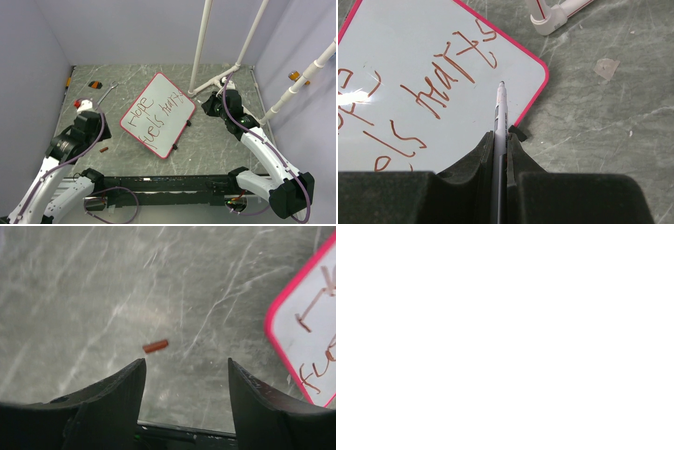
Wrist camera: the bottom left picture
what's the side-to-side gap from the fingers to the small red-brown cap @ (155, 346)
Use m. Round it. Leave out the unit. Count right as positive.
-0.06
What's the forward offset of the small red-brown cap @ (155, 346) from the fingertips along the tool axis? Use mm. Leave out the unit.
118
